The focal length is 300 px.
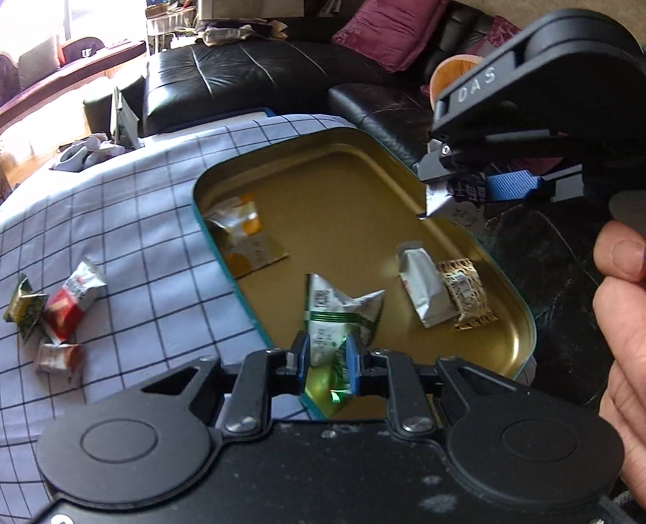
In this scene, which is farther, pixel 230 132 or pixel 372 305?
pixel 230 132

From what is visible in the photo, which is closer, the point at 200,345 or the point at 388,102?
the point at 200,345

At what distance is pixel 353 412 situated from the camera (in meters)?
0.199

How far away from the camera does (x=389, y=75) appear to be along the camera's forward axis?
4.091ft

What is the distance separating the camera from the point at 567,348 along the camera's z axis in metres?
0.534

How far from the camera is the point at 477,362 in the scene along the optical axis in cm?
23.4

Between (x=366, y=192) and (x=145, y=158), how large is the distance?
26.1 cm

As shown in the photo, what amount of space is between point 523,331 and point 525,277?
1.587ft

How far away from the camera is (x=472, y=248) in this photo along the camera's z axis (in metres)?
0.274

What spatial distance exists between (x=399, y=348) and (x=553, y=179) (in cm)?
16.9

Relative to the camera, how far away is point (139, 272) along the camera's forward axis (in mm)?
226

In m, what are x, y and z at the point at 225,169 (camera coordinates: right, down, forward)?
(-0.104, -0.093, 0.272)

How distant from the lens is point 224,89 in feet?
3.064

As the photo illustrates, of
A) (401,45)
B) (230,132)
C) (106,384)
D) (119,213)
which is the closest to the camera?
(106,384)

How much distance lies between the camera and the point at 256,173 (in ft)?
0.978

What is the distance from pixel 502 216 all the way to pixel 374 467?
834mm

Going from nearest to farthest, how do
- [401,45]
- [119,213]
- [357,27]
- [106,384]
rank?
1. [106,384]
2. [119,213]
3. [401,45]
4. [357,27]

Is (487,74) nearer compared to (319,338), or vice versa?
(487,74)

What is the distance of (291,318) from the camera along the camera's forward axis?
233mm

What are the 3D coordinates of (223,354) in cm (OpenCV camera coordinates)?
(-8.0, 6.6, 20.5)

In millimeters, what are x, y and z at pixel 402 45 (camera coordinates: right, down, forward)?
(367, -1142, 1233)

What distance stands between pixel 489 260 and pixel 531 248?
1.827ft

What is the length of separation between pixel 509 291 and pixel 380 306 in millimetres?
134
